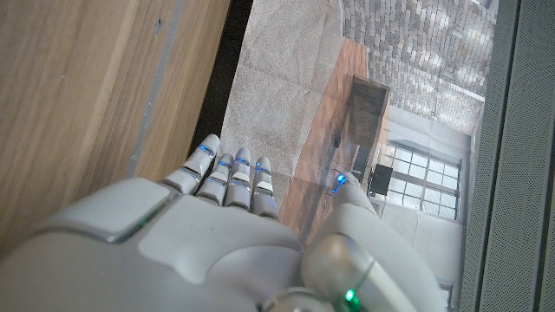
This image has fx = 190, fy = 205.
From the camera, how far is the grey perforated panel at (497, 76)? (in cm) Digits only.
64
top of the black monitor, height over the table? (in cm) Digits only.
54
